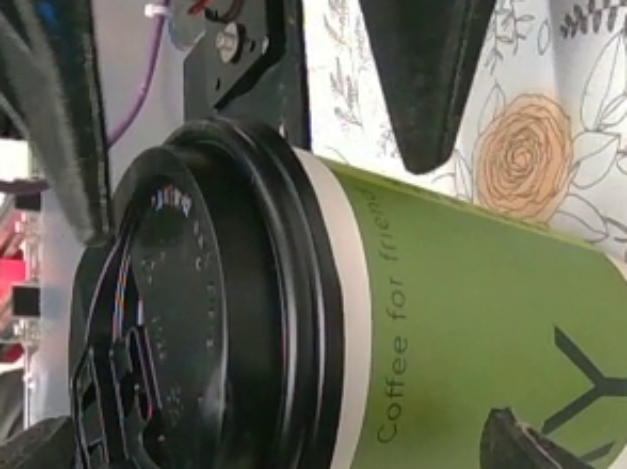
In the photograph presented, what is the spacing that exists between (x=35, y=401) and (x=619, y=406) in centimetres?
71.2

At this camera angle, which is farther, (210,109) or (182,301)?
(210,109)

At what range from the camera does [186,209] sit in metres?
0.145

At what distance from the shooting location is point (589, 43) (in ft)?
0.767

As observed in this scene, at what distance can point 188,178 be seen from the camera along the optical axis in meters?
0.145

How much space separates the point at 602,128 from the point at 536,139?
24 millimetres

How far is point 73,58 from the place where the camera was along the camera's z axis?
15.0 centimetres

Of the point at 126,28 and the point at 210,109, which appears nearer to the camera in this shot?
the point at 210,109

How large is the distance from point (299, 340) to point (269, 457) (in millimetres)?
21

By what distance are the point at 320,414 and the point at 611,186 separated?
0.122 m

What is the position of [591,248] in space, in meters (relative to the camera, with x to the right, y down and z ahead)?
(0.066, 0.004, 0.203)

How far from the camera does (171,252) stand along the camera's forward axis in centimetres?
15.0

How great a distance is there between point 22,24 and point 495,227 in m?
0.101

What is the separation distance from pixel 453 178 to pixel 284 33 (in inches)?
6.01

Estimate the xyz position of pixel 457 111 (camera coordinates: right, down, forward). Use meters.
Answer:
(0.034, -0.029, 0.207)

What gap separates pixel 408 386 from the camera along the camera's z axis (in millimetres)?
145

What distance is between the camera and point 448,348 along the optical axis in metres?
0.151

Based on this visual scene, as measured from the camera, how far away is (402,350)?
0.472 ft

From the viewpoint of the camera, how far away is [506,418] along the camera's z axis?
0.460ft

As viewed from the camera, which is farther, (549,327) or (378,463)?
(549,327)

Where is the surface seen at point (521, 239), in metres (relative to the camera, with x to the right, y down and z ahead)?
(0.044, 0.001, 0.181)

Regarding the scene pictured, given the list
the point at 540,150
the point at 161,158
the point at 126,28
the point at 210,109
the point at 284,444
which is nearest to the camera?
the point at 284,444

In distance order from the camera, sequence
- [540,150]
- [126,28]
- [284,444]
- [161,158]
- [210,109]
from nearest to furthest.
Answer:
[284,444] → [161,158] → [540,150] → [210,109] → [126,28]
